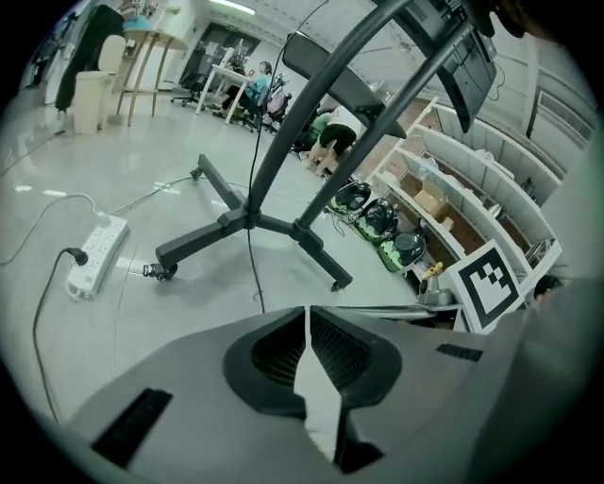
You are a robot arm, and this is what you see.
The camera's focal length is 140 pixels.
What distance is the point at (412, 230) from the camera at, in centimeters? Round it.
Its depth is about 118 centimeters.
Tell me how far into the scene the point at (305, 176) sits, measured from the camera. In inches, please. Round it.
Approximately 70 inches.
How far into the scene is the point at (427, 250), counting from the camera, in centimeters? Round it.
The point at (427, 250) sits about 155 centimeters away.
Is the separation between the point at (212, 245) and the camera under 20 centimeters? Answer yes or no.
no
